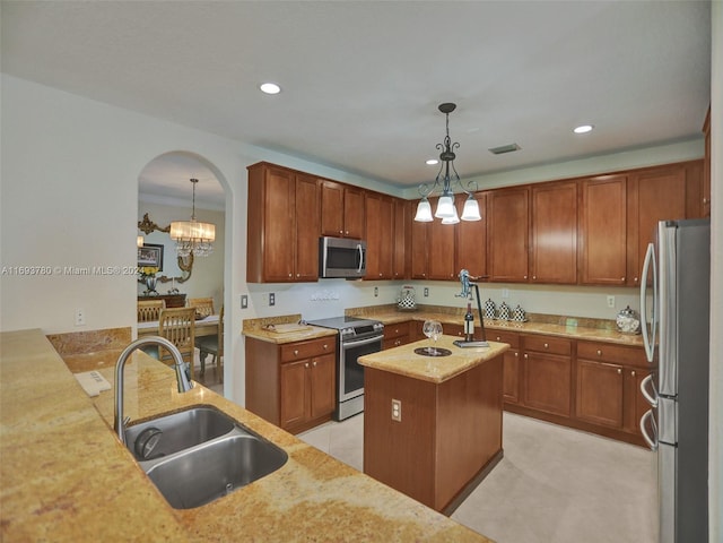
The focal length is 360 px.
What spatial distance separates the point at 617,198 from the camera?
354 centimetres

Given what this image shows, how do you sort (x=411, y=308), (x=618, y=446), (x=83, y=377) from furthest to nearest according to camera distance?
(x=411, y=308) → (x=618, y=446) → (x=83, y=377)

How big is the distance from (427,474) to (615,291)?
9.57 ft

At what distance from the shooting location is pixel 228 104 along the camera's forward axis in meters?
2.72

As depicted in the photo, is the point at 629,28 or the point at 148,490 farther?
the point at 629,28

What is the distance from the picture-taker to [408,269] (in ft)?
16.9

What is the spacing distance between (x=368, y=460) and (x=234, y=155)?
2902mm

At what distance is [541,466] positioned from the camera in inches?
112

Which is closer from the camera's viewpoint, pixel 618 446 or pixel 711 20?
pixel 711 20

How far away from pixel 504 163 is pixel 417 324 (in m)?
2.21

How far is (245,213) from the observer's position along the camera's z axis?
3.56 metres

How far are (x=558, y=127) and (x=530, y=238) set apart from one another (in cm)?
134

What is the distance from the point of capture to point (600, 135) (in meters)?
3.22

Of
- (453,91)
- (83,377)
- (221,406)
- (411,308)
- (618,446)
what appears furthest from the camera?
(411,308)

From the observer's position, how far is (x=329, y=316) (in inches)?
175

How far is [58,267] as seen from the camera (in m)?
2.53

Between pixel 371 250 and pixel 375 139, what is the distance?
153cm

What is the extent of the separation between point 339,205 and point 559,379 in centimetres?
292

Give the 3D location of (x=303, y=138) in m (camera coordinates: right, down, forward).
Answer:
(-0.55, -1.26, 3.42)

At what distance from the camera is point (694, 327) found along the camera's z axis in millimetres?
1795

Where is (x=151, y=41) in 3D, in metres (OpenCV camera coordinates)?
(-1.14, -1.25, 1.97)

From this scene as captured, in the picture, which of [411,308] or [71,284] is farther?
[411,308]

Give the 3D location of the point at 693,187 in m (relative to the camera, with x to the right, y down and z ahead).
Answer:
(2.91, -0.74, 3.17)
